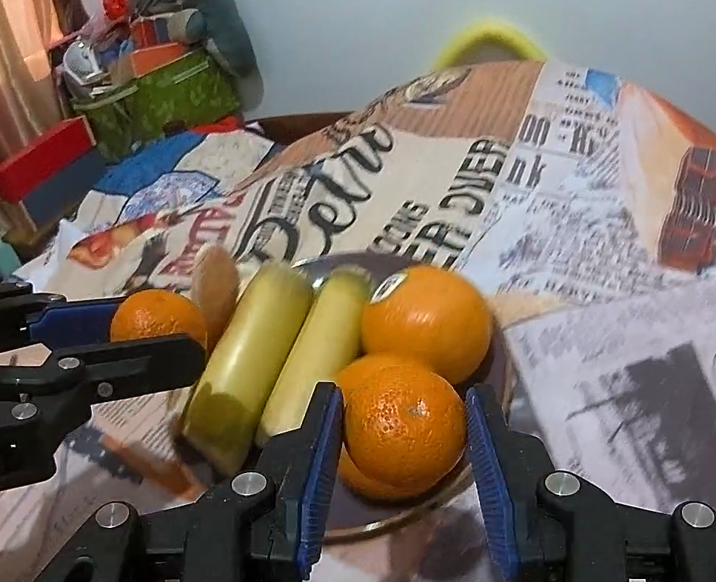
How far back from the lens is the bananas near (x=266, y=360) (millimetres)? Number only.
227

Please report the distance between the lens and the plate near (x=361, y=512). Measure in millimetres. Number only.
187

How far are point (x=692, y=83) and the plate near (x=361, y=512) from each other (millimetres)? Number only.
1469

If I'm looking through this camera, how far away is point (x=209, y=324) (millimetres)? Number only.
224

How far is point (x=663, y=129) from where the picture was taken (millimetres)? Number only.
433

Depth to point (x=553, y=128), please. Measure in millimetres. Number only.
457

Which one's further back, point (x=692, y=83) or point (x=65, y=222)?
point (x=692, y=83)

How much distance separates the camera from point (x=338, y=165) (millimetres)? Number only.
458

